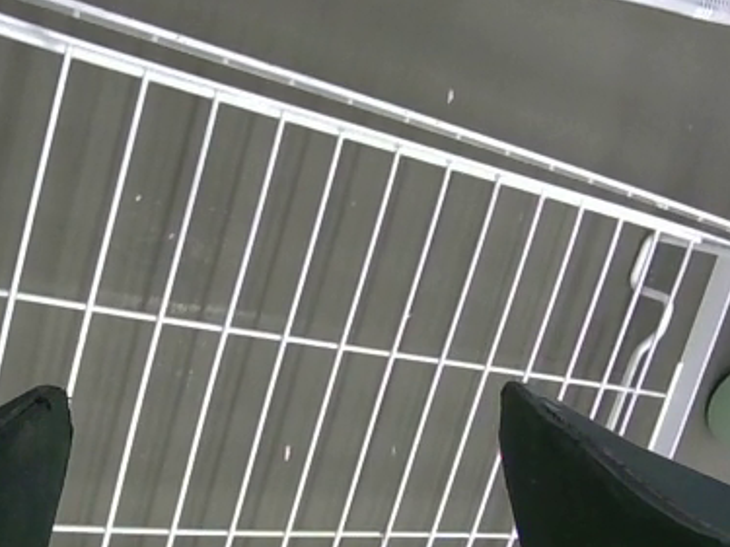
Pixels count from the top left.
Operator: Quick one: point [49, 411] or point [246, 423], which is farther out from the camera?
Robot: Point [246, 423] is the more distant one.
Operator: So how far away from us is point [425, 294] in this picture?
Robot: Point [425, 294] sits about 38.4 centimeters away.
Operator: is point [302, 446] further away than 20 centimeters from cam
Robot: Yes
